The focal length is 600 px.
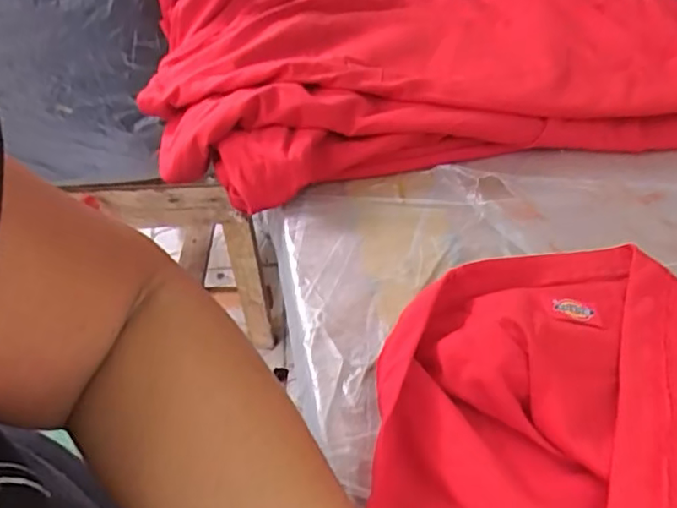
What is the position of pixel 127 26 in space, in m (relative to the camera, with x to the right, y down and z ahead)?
(-0.211, -0.228, 0.620)

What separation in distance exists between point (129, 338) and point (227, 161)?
22.9 centimetres

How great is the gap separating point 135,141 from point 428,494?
1.798 ft

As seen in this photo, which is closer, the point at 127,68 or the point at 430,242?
the point at 430,242

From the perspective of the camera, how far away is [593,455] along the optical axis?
28.8cm

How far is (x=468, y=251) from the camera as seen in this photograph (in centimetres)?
41.0

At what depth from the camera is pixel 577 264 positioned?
0.394 m

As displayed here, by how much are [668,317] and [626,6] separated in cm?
35.2

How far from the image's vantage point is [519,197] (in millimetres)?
445

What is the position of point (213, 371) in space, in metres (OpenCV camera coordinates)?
(-0.049, 0.046, 0.242)

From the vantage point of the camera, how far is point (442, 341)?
0.329 meters

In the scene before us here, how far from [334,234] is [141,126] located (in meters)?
0.363

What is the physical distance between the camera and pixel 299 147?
1.426ft

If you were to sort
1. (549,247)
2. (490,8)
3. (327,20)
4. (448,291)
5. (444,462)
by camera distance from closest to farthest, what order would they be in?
(444,462) < (448,291) < (549,247) < (327,20) < (490,8)

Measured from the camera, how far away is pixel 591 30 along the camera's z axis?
1.824 feet

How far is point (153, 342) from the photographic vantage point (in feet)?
0.790

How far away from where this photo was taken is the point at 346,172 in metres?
0.462

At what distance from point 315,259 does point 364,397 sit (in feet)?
0.355

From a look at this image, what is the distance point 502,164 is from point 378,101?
11.4 cm

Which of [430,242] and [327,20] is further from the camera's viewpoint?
[327,20]

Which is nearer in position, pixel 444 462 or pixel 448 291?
pixel 444 462

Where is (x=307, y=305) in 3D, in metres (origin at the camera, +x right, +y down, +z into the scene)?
(-0.019, 0.032, 0.382)

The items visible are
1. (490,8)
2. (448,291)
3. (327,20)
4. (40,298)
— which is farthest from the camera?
(490,8)
